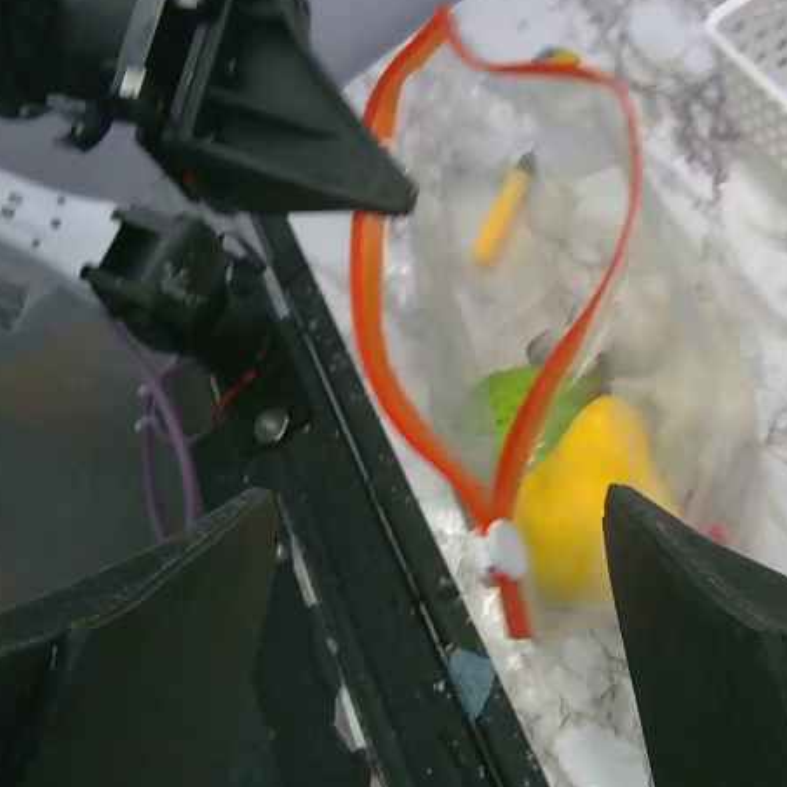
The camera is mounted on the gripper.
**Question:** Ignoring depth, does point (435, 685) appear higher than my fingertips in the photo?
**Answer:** No.

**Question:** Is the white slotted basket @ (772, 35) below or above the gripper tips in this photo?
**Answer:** In the photo, the white slotted basket @ (772, 35) is above the gripper tips.

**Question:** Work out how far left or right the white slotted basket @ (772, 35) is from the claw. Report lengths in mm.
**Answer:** Measured sideways from the fingers, the position of the white slotted basket @ (772, 35) is 211 millimetres to the right.

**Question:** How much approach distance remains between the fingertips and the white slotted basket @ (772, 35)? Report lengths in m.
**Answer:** Ignoring sideways offset, the white slotted basket @ (772, 35) is ahead of the fingertips along the tool axis by 0.392 metres.

